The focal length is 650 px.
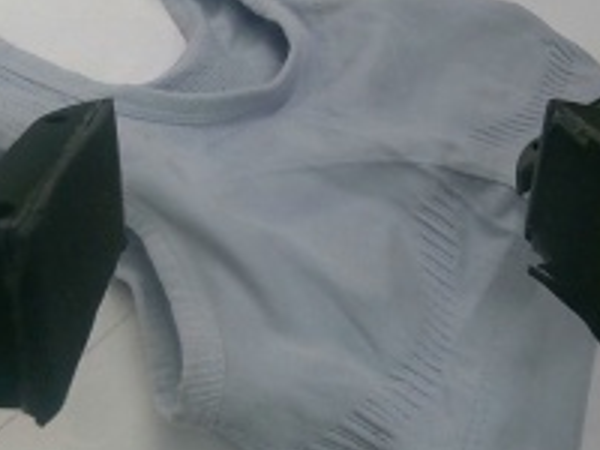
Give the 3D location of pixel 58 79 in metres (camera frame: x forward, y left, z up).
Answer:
(0.294, 0.111, 0.067)

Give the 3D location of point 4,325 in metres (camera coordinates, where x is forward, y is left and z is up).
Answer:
(0.083, 0.038, -0.013)

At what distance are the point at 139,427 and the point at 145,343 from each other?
31 mm

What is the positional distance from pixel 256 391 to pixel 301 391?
0.017 m

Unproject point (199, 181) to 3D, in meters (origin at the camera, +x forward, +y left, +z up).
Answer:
(0.286, 0.044, 0.019)

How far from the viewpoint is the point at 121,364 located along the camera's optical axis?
0.248 metres

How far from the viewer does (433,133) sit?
0.336m

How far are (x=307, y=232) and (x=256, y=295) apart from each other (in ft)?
0.136

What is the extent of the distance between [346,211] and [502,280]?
0.253 feet

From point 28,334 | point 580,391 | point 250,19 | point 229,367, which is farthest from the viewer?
point 250,19

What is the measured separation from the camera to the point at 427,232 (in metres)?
0.300

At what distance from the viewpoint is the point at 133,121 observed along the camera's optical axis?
0.986 feet

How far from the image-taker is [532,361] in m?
0.283

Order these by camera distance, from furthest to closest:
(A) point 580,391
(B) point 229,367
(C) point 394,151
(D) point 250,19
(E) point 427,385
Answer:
(D) point 250,19
(C) point 394,151
(A) point 580,391
(E) point 427,385
(B) point 229,367

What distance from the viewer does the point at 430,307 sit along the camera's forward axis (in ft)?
0.911

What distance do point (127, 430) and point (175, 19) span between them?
23.8cm

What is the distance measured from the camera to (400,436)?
0.237m

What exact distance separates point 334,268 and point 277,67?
136 mm

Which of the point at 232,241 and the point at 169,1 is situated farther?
the point at 169,1

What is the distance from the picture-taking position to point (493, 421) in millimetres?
262

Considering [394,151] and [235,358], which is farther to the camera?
[394,151]

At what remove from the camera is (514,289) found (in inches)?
11.66
